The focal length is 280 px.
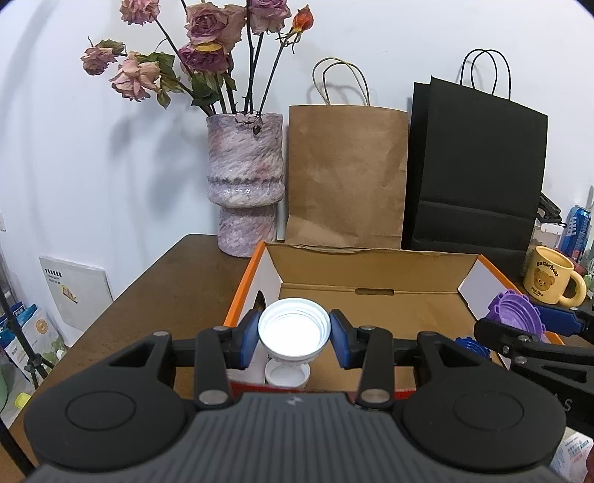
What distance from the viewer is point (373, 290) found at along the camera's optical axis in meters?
0.389

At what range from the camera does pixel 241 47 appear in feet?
1.378

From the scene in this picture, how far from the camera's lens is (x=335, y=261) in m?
0.374

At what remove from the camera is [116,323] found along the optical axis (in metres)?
0.295

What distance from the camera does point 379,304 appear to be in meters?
0.361

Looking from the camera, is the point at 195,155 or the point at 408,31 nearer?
the point at 408,31

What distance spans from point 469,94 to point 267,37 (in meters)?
0.371

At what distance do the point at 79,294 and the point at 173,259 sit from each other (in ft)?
2.096

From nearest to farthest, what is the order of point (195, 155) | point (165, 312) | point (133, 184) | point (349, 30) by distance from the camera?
point (165, 312) → point (349, 30) → point (195, 155) → point (133, 184)

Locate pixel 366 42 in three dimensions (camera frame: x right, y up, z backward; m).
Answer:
(0.130, 0.376, -0.392)

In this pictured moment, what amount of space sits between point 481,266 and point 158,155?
65.0 cm

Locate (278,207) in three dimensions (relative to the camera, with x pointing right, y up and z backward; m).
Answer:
(-0.032, 0.079, -0.531)

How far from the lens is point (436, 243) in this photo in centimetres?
41.7

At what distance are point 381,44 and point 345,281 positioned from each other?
1.405 ft

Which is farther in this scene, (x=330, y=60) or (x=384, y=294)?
(x=330, y=60)

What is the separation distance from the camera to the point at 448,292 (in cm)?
38.2

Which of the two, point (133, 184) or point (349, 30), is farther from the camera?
point (133, 184)

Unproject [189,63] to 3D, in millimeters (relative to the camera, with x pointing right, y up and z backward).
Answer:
(-135, 233, -275)

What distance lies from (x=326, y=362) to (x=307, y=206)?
0.939 ft

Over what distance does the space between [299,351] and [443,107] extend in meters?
0.402

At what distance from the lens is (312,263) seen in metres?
0.378

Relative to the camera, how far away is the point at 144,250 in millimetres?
643

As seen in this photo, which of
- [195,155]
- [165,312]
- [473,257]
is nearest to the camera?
[165,312]
